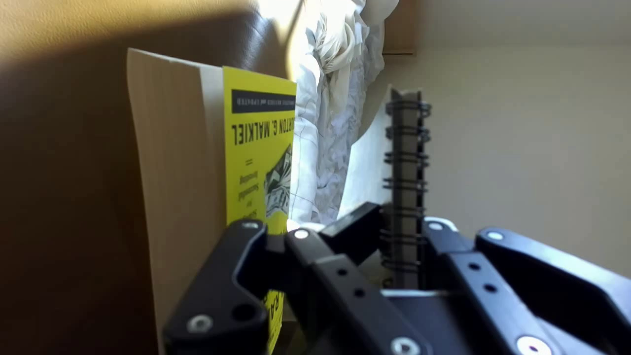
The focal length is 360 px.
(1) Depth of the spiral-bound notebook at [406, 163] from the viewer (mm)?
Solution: 125 mm
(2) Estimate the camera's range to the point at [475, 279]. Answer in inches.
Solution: 4 in
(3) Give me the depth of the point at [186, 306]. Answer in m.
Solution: 0.09 m
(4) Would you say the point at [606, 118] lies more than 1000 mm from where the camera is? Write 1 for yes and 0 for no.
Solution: 1
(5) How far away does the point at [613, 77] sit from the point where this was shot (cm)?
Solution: 148 cm
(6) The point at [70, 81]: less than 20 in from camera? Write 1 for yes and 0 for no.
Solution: 1
